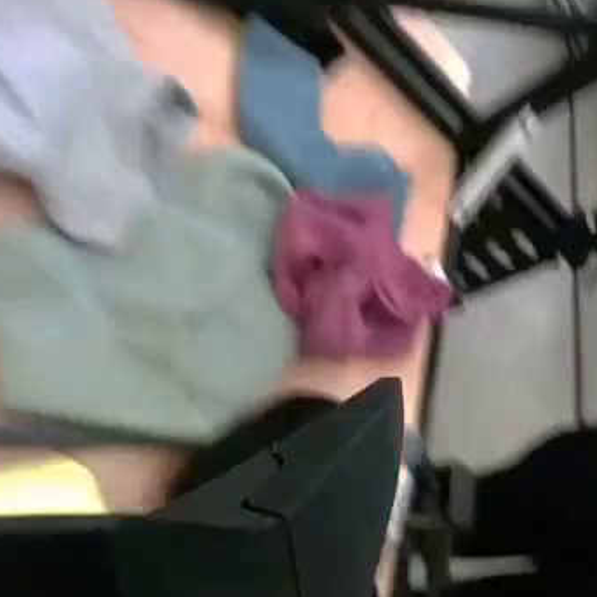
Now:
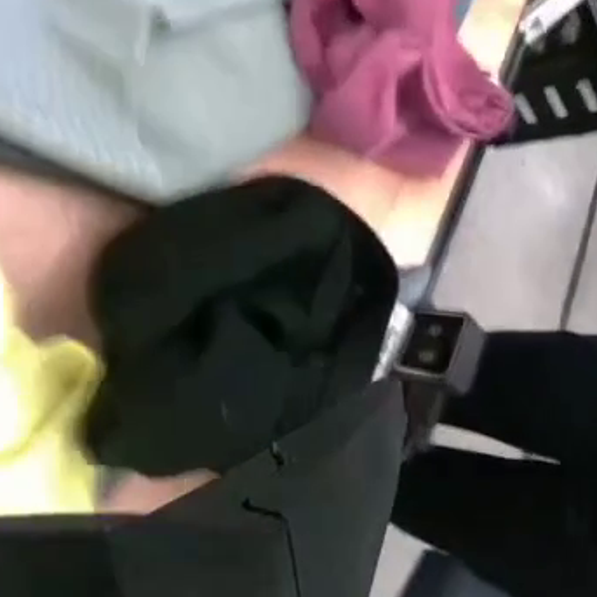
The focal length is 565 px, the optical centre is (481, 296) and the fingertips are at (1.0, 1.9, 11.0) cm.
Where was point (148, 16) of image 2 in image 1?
[181, 314]
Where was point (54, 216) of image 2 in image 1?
[138, 470]
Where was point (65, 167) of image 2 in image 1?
[144, 436]
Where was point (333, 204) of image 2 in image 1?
[326, 404]
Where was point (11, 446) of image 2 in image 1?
out of view
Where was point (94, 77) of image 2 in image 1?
[153, 368]
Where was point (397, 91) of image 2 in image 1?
[359, 305]
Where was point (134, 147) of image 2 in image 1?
[186, 407]
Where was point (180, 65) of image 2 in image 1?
[208, 339]
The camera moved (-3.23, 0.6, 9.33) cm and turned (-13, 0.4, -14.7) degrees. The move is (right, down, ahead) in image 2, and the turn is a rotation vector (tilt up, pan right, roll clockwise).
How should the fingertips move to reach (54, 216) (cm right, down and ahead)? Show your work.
Same point in image 1: (138, 470)
Lens distortion: small
Corrected for the turn = (138, 470) rotated by (13, -0.4, 14.7) degrees = (125, 249)
Disparity in x = 125 - 54 = 71 px
Pixels from centre = 125 - 481 = -356 px
Depth = (focal length · move right - pixels from centre · move ahead) / disparity = (565 · (-3.23) - (-356) · 9.33) / 71 = (-1824.95 - (-3321.48)) / 71 = 1496.53 / 71 = 21.1 cm
Right of the camera ≈ -16.2 cm
Down from the camera ≈ -3.0 cm
From the fingertips = (right, down, depth) - fingertips = (-16.2, -3.0, 21.1) - (1.0, 1.9, 11.0) = (-17.2, -4.9, 10.1) cm
Between the fingers? no
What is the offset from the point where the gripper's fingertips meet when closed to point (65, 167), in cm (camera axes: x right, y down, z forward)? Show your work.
Same point in image 1: (144, 436)
Lens distortion: small
Corrected for the turn = (144, 436) rotated by (13, -0.4, 14.7) degrees = (135, 218)
Disparity in x = 135 - 65 = 70 px
Pixels from centre = 135 - 481 = -346 px
Depth = (focal length · move right - pixels from centre · move ahead) / disparity = (565 · (-3.23) - (-346) · 9.33) / 70 = (-1824.95 - (-3228.18)) / 70 = 1403.23 / 70 = 20.0 cm
Right of the camera ≈ -14.9 cm
Down from the camera ≈ -4.6 cm
From the fingertips = (right, down, depth) - fingertips = (-14.9, -4.6, 20.0) - (1.0, 1.9, 11.0) = (-15.9, -6.5, 9.0) cm
Between the fingers? no
